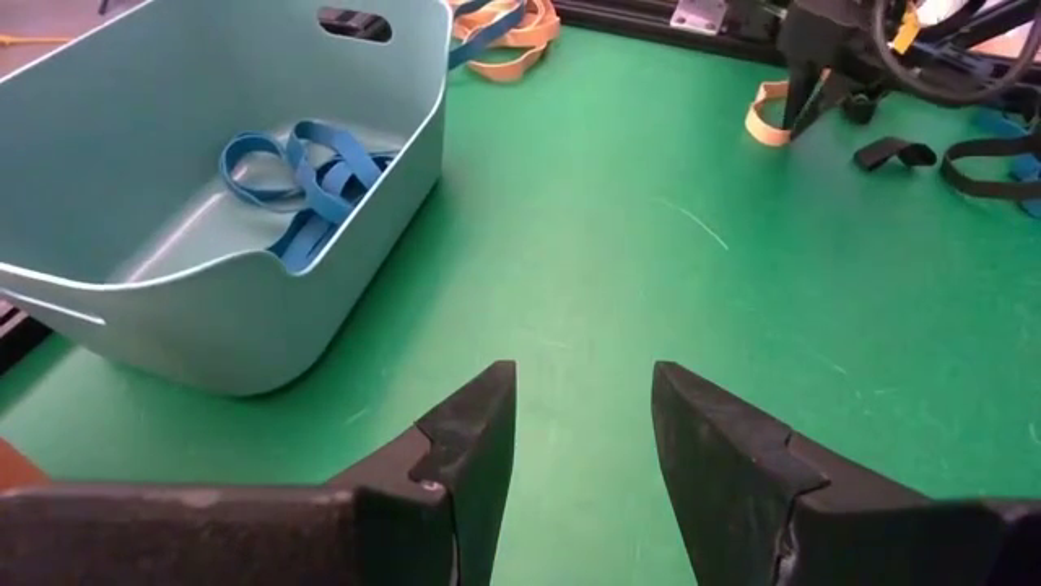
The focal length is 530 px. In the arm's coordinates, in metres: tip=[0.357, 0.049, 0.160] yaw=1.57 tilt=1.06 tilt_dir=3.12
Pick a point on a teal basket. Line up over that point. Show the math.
Teal basket: pixel (212, 179)
Going straight down, the gripper lands at: (534, 581)
Error right in the picture ≈ -0.231 m
Error up in the picture ≈ 0.256 m
Picture right, in the arm's axes = (cos(yaw), sin(yaw)) = (cos(1.57), sin(1.57)) = (0.001, 1.000)
Picture up, in the arm's axes = (-sin(yaw), cos(yaw)) = (-1.000, 0.001)
Move = error right * picture right + error up * picture up = -0.231 * (0.001, 1.000) + 0.256 * (-1.000, 0.001) = (-0.256, -0.231) m
Goal = tip + move = (0.357, 0.049) + (-0.256, -0.231) = (0.101, -0.182) m
Length of the move = sqrt((-0.256)^2 + (-0.231)^2) = 0.345 m
Lined up before moving (within 0.02 m)? 0.345 >= 0.02, so no
